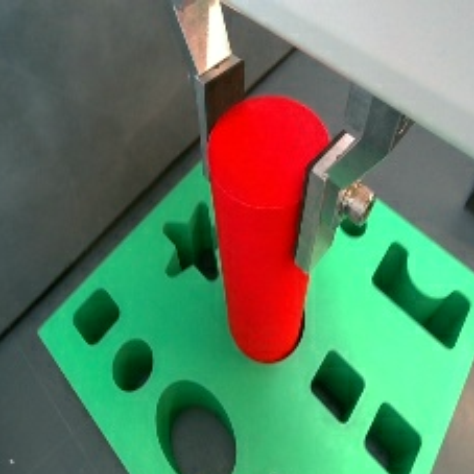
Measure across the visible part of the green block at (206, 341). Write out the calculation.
Physical size ≈ 25.1 cm
Edges: (75, 292), (444, 432)
Size in pixels = sqrt((444 - 75)^2 + (432 - 292)^2) = 395 px
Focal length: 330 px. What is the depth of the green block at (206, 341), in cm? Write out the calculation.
Depth = focal length * physical size / size in pixels = 330 * 25.1 / 395 = 21.0 cm
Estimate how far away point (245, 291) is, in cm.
16.1
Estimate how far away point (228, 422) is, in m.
0.209
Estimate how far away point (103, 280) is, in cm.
23.7
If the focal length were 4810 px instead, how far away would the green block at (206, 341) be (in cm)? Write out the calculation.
Depth = focal length * physical size / size in pixels = 4810 * 25.1 / 395 = 305.6 cm
